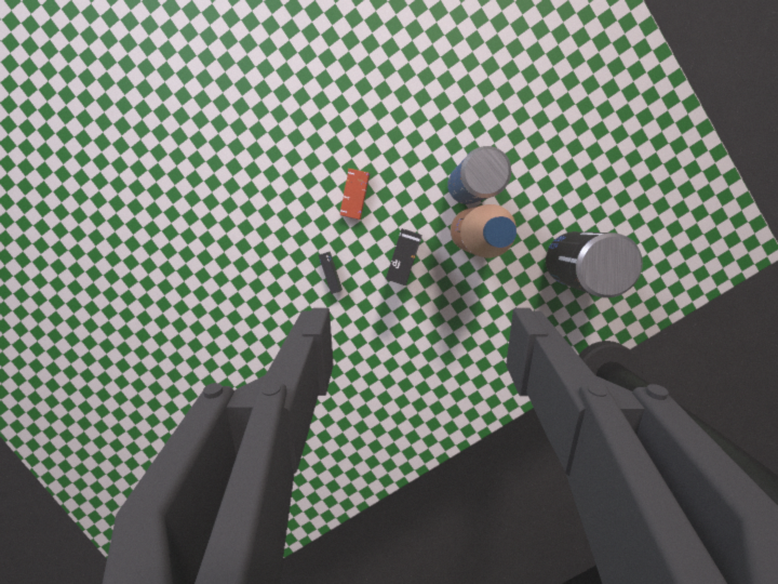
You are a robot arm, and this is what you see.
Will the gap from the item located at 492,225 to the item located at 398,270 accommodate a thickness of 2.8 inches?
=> no
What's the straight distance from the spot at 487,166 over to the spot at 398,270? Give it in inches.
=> 5.9
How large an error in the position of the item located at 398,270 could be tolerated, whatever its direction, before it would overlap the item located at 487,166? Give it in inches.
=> 2.6
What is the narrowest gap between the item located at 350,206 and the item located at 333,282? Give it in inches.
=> 2.1
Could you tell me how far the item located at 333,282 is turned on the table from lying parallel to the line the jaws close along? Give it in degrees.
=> 73
